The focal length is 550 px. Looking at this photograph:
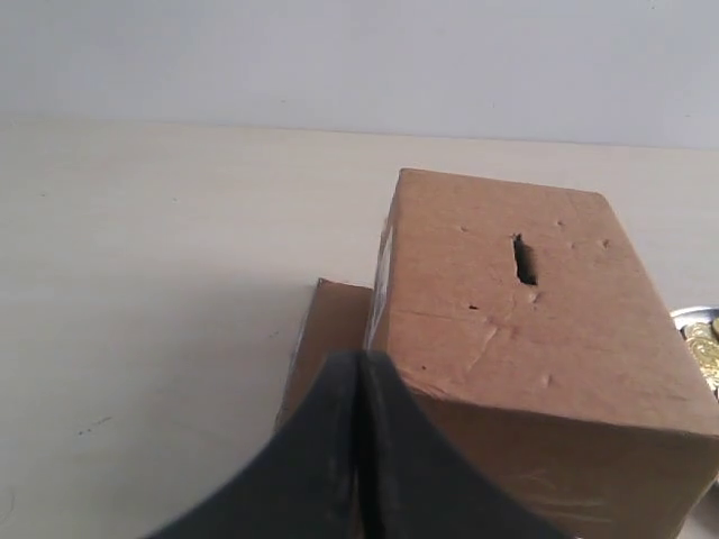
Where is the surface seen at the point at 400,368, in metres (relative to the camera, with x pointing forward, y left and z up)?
(0.221, -0.017, -0.050)

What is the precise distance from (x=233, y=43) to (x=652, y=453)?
0.558m

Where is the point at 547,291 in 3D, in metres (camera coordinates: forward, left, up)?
(0.272, -0.093, -0.023)

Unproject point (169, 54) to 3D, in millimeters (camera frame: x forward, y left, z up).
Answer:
(615, 208, 210)

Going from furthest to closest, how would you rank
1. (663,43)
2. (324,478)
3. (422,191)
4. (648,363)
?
1. (663,43)
2. (422,191)
3. (648,363)
4. (324,478)

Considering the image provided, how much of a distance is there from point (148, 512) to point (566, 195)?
29.9 cm

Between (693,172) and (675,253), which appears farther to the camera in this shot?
(693,172)

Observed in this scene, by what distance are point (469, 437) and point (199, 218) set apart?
34.6 centimetres

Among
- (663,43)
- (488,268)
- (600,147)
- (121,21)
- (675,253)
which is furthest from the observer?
(600,147)

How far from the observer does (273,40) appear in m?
0.614

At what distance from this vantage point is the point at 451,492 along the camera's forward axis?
0.068 meters

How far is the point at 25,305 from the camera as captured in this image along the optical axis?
0.387 metres

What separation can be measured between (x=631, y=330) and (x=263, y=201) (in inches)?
14.08

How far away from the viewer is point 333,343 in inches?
14.83

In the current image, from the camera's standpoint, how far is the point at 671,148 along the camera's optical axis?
0.728m

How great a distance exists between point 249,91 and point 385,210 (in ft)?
0.785

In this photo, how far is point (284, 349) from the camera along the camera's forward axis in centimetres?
37.1

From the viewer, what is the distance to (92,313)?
386 millimetres

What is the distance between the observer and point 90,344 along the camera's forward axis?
0.362m

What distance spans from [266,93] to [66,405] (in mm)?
428

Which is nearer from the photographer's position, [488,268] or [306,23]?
[488,268]

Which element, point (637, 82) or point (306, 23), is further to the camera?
point (637, 82)

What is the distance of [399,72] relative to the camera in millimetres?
645
